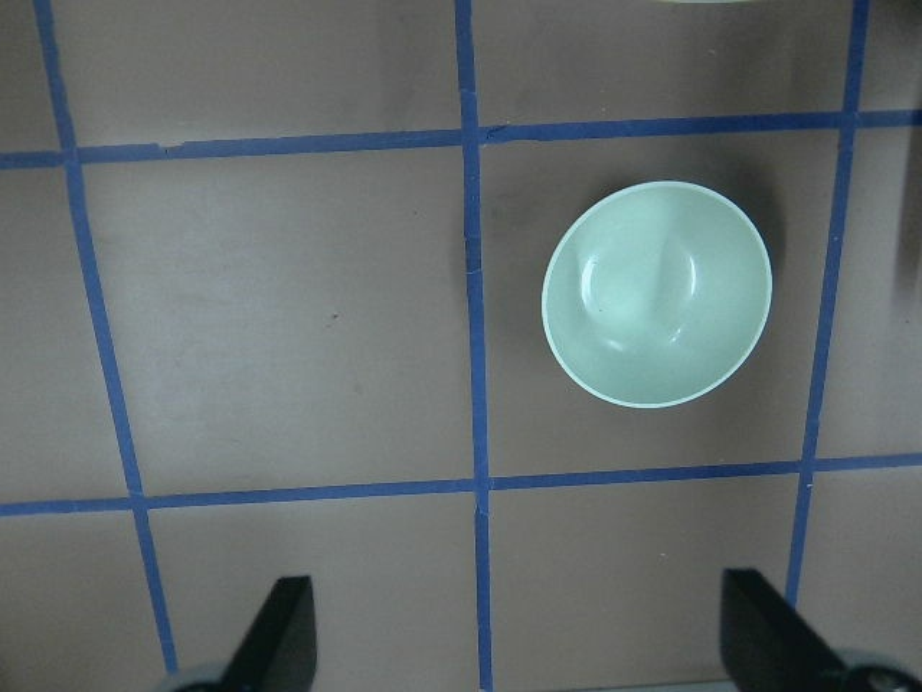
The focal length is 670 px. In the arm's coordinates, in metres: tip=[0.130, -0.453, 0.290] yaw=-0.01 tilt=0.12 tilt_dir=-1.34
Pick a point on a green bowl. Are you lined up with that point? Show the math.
Green bowl: pixel (657, 291)
Where the gripper would land: (469, 332)
Offset right in the picture ≈ 0.123 m
Offset up in the picture ≈ 0.026 m
Picture right, in the arm's axes = (cos(yaw), sin(yaw)) = (cos(-0.01), sin(-0.01)) = (1.000, -0.010)
Picture up, in the arm's axes = (-sin(yaw), cos(yaw)) = (0.010, 1.000)
Move = offset right · picture right + offset up · picture up = 0.123 · (1.000, -0.010) + 0.026 · (0.010, 1.000) = (0.123, 0.025) m
Target = tip + move = (0.130, -0.453) + (0.123, 0.025) = (0.253, -0.428) m
Distance to move = √(0.123² + 0.025²) = 0.126 m
Lined up (within 0.02 m)? 0.126 ≥ 0.02, so no
